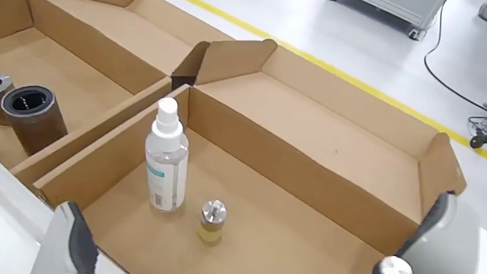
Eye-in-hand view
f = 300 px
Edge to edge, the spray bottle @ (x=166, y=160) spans 3.8 cm.
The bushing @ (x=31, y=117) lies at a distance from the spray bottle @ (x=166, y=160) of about 15.5 cm.
